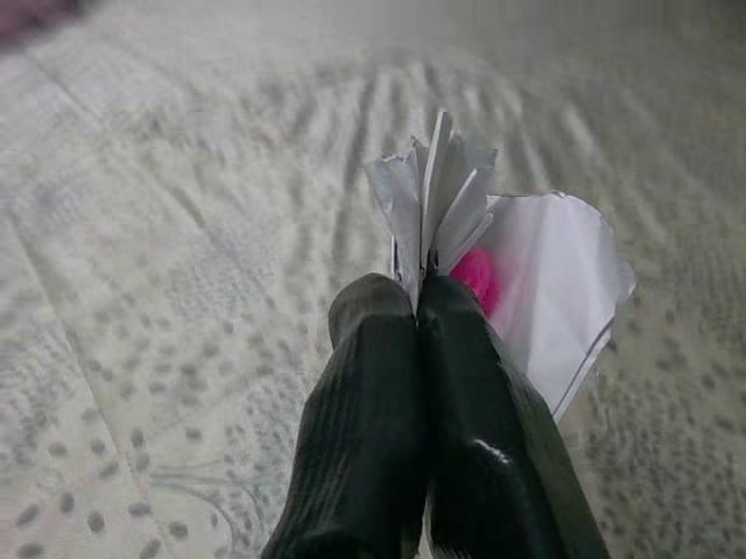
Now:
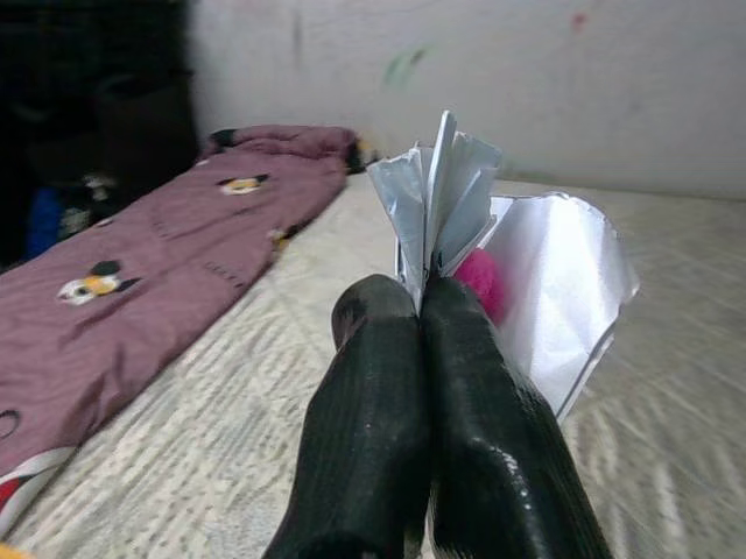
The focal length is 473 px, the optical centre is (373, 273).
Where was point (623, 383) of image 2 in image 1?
[519, 64]
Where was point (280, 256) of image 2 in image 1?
[95, 4]
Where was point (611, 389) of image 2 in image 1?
[507, 68]
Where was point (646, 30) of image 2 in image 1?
out of view
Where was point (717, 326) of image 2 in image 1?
[607, 25]
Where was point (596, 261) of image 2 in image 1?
moved
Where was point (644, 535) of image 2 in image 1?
[553, 153]
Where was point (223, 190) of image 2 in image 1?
out of view
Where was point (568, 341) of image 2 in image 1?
moved
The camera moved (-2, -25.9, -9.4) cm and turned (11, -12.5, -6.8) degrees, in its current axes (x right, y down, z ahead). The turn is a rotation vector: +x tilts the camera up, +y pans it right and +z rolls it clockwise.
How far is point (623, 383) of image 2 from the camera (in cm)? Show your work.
In image 1: (519, 64)
Lens distortion: small
Without the rotation = (519, 64) rotated by (-11, 12.5, 6.8) degrees = (649, 175)
Shift in y = 175 - 383 = -208 px
Pixels from centre = 175 - 273 = -98 px
Depth = (focal length * move down - pixels from centre * move ahead) / shift = (473 * (-25.9) - (-98) * (-9.4)) / (-208) = (-12250.7 - 921.2) / (-208) = -13171.9 / (-208) = 63.3 cm
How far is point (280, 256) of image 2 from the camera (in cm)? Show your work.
In image 1: (95, 4)
Lens distortion: small
Without the rotation = (95, 4) rotated by (-11, 12.5, 6.8) degrees = (259, 111)
Shift in y = 111 - 256 = -145 px
Pixels from centre = 111 - 273 = -162 px
Depth = (focal length * move down - pixels from centre * move ahead) / shift = (473 * (-25.9) - (-162) * (-9.4)) / (-145) = (-12250.7 - 1522.8) / (-145) = -13773.5 / (-145) = 95.0 cm
